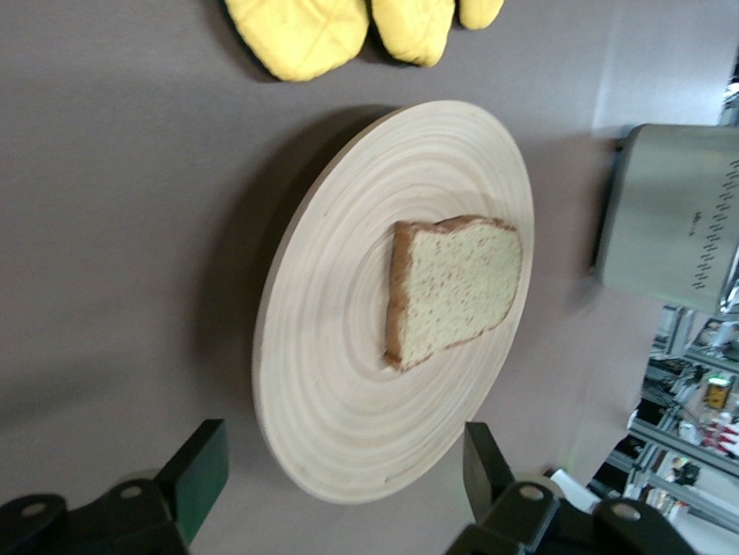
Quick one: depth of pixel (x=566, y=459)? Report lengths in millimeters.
In camera coordinates, pixel (x=566, y=459) has a depth of 925 millimeters.

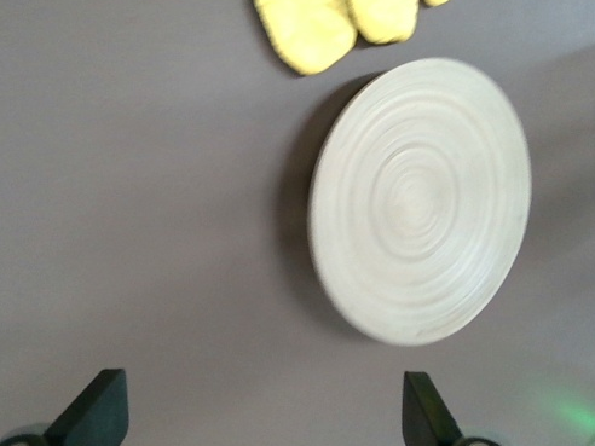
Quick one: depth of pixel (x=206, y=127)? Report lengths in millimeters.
In camera coordinates, pixel (x=206, y=127) has a depth of 407 millimeters.

